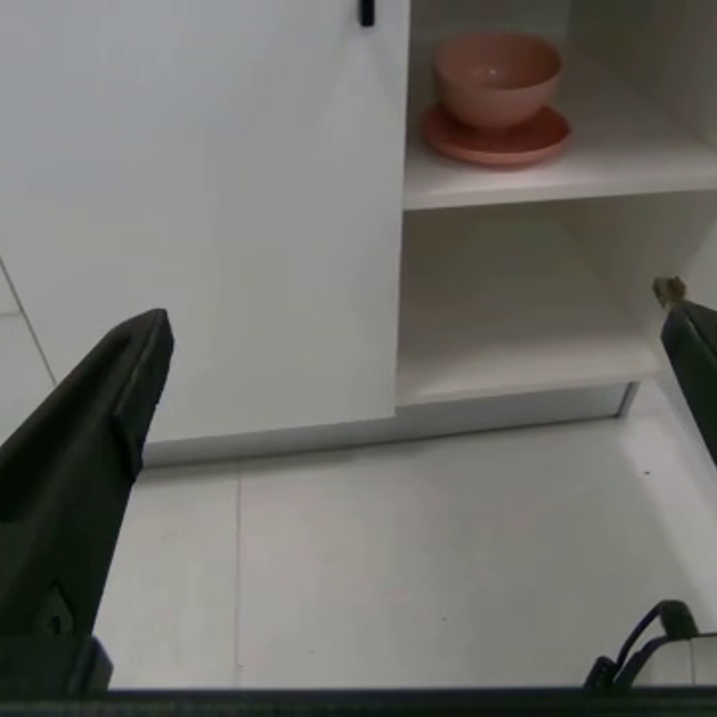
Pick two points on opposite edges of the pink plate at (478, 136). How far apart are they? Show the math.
Physical span ≈ 15.9 cm
Opposite edges: (424, 135), (568, 138)
Span in the image = √((568 − 424)² + (138 − 135)²) = 144 px
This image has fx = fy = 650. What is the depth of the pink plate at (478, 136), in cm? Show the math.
Depth = focal length × physical span / span in the image = 650 × 15.9 / 144 = 71.8 cm
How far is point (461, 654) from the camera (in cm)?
72.5
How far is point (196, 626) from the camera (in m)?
0.74
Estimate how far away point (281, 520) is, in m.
0.84
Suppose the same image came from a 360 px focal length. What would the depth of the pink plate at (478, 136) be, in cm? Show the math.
Depth = focal length × physical span / span in the image = 360 × 15.9 / 144 = 39.8 cm
